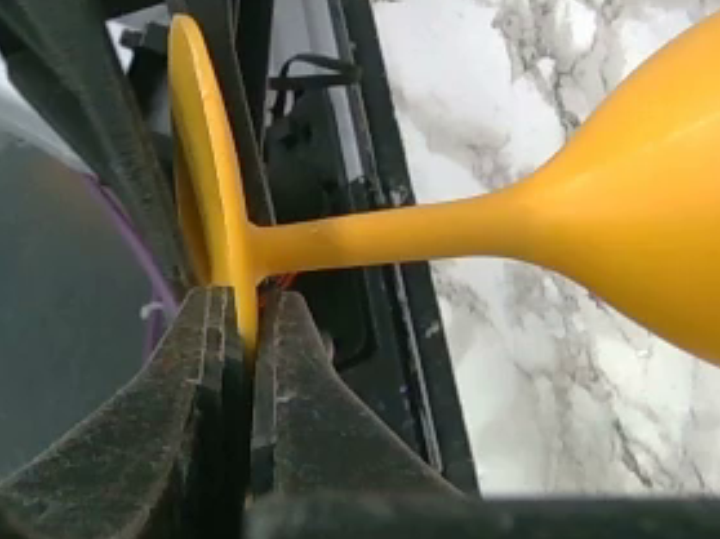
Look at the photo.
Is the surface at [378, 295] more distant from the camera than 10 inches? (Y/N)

Y

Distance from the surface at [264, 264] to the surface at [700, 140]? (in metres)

Roughly 0.064 metres.

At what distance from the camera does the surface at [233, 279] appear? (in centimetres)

It's 14.1 centimetres away.

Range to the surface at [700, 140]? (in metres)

0.143 metres, roughly.

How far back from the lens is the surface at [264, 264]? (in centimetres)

That's 14.8 centimetres.

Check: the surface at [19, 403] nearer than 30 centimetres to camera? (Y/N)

N

